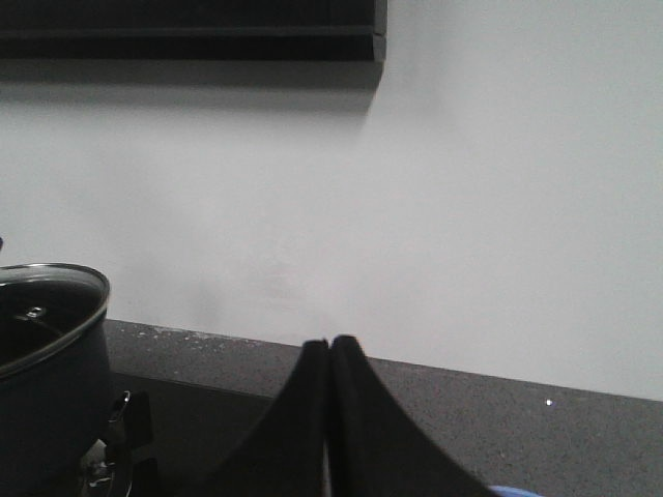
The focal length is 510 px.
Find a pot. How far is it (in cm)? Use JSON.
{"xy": [56, 392], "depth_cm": 30.3}
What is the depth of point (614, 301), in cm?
47.5
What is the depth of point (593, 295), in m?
0.48
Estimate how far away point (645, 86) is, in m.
0.41
